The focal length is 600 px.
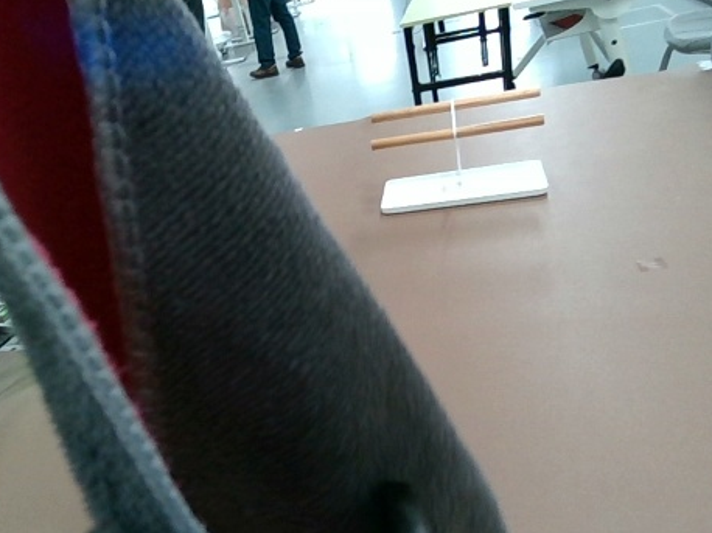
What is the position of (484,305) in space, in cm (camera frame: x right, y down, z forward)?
(14.0, 4.3, 67.4)

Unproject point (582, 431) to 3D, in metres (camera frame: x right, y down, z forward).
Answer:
(0.185, 0.136, 0.502)

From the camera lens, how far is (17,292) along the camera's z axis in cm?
8.6

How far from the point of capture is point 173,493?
9.9 cm

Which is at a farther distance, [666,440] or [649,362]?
[649,362]

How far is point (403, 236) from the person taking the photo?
84.5 cm

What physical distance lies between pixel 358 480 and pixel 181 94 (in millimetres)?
95

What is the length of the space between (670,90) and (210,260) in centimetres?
119.5

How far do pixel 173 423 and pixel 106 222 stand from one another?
1.73 inches

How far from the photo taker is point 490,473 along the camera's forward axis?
48.2 centimetres

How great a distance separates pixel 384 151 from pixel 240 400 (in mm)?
1048

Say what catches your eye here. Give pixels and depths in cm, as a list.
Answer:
- cloth (275, 379): 12.4 cm

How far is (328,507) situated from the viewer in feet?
0.460

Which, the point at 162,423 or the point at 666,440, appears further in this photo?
the point at 666,440

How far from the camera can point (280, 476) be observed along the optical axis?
13.3 centimetres

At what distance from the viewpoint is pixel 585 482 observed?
18.08 inches

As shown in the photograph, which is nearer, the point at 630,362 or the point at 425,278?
the point at 630,362

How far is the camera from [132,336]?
4.34 inches
